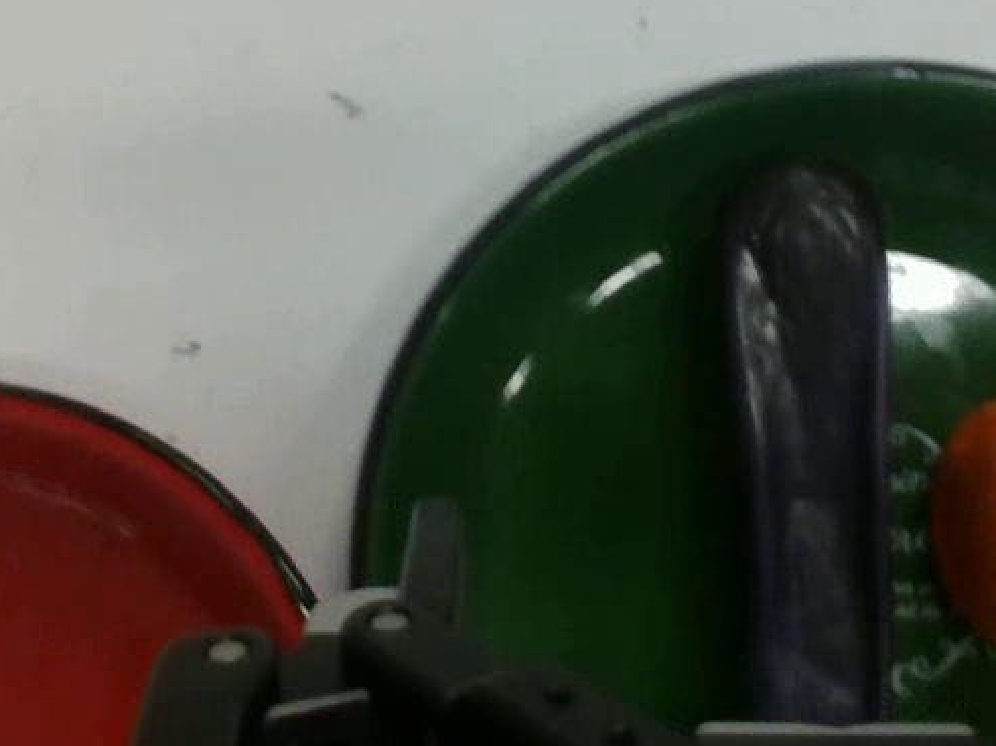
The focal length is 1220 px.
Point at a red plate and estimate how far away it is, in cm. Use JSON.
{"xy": [49, 542], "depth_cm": 29.6}
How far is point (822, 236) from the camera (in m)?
0.271
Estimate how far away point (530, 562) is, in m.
0.285
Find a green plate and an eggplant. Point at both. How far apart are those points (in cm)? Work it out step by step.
Green plate: at (554, 400), depth ~ 29.5 cm
Eggplant: at (802, 228), depth ~ 27.2 cm
Gap in the image plane ~ 6.7 cm
Depth gap = 29.5 - 27.2 = 2.3 cm
Total distance = sqrt(gap in the image plane**2 + depth gap**2) = sqrt(6.7**2 + 2.3**2) = 7.1 cm
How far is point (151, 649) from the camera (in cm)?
28.7
